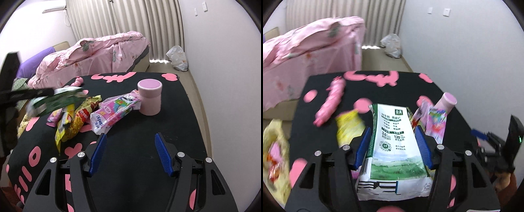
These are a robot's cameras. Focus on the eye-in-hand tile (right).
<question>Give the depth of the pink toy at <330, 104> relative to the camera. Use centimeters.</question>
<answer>19.7 cm</answer>
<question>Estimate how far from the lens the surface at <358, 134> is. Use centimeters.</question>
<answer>17.4 cm</answer>
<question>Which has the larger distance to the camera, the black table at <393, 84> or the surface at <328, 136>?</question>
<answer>the black table at <393, 84></answer>
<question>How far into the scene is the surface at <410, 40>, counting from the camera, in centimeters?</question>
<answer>132.0 cm</answer>
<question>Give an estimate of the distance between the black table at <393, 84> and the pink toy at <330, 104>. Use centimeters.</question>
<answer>21.7 cm</answer>
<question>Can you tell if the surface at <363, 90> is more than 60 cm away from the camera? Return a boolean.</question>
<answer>false</answer>
